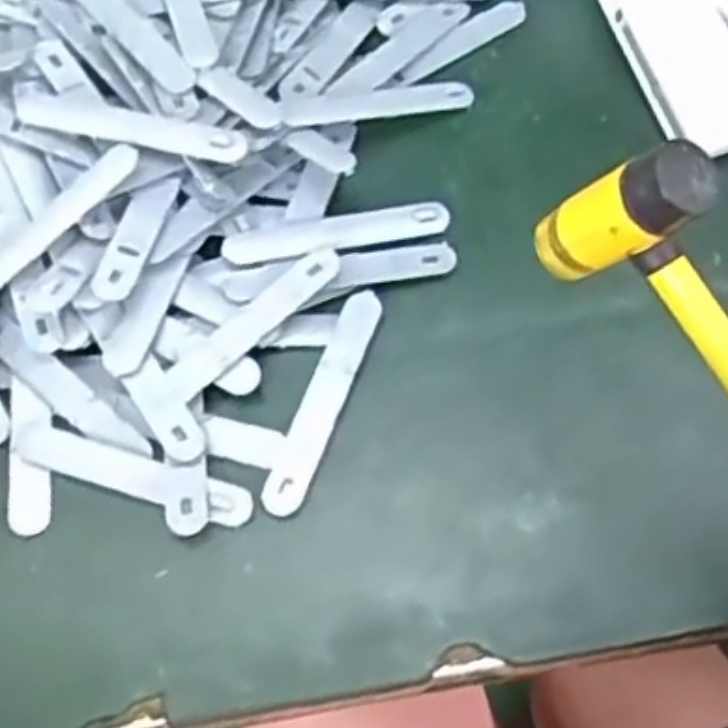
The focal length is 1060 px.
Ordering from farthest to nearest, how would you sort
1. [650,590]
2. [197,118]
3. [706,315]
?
[197,118]
[650,590]
[706,315]

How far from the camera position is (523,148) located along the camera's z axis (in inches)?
18.57

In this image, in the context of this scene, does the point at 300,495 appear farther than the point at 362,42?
No

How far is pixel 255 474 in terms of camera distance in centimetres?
40.7

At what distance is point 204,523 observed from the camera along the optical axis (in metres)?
0.396

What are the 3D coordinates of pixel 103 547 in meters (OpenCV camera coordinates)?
(-0.097, 0.068, 0.405)

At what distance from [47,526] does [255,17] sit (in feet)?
0.784

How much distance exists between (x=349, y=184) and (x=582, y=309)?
115mm

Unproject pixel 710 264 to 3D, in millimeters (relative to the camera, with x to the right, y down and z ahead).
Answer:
(147, -42, 440)

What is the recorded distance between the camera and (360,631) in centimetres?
38.3

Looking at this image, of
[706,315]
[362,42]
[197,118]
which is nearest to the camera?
[706,315]

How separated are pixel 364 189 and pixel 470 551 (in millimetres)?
165

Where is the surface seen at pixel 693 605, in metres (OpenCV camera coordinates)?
(0.119, 0.087, 0.381)

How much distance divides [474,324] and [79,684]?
0.202 m

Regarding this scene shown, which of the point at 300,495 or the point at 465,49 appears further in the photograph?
the point at 465,49

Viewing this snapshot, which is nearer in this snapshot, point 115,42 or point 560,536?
point 560,536

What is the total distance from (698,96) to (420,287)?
15.0 centimetres

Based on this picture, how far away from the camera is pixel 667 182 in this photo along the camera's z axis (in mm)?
284

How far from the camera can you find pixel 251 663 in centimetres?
38.0

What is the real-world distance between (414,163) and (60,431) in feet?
0.615

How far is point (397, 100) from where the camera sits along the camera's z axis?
469 mm

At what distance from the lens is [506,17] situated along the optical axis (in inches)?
19.56

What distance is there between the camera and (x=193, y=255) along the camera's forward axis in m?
0.442
